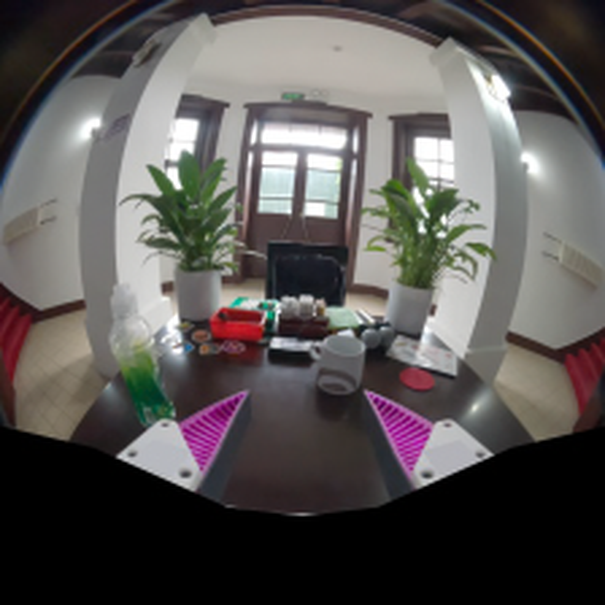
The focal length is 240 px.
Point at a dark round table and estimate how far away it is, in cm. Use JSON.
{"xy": [284, 446], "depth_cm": 30.1}
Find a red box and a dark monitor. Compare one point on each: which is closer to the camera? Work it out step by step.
Red box: at (239, 328), depth: about 58.5 cm
Dark monitor: at (303, 274), depth: about 111.9 cm
Comparison: 58.5 < 111.9
Closer to the camera: red box
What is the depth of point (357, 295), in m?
3.566
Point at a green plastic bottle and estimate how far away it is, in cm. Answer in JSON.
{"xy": [141, 374], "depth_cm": 22.4}
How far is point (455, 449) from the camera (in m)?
0.063
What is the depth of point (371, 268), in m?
3.587
